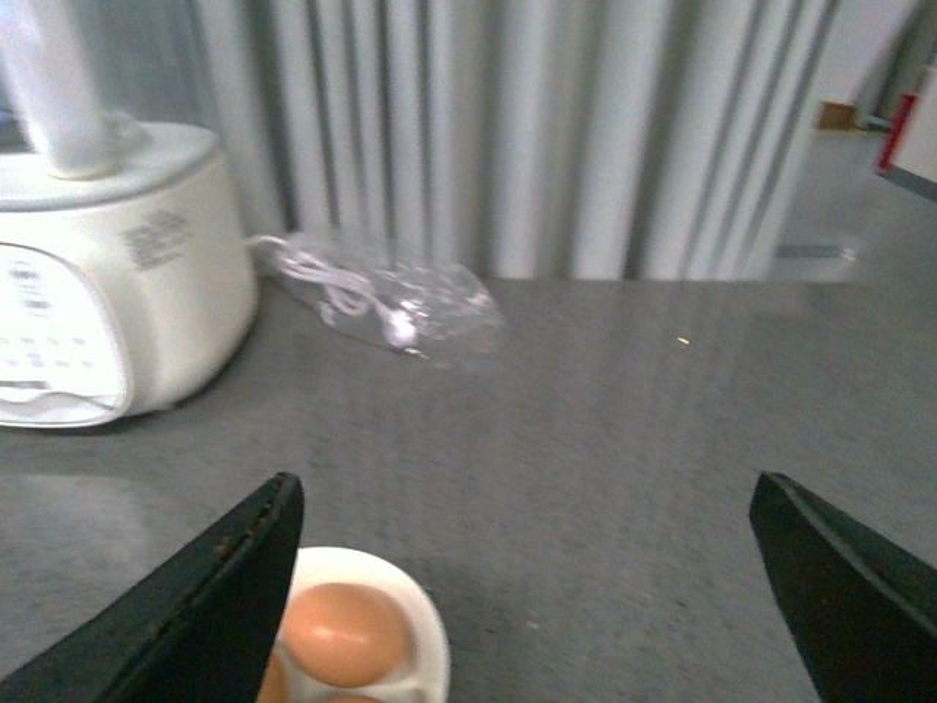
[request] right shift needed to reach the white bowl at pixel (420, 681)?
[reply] No.
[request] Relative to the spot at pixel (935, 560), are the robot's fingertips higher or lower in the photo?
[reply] The robot's fingertips are higher in the photo.
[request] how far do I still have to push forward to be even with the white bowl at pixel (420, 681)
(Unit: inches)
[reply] 2.9 in along the approach axis.
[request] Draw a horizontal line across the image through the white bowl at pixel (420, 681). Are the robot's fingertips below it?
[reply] No.
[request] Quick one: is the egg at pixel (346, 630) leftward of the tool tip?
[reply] Yes.
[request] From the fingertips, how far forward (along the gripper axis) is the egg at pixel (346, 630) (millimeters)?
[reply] Looks like 83 mm.
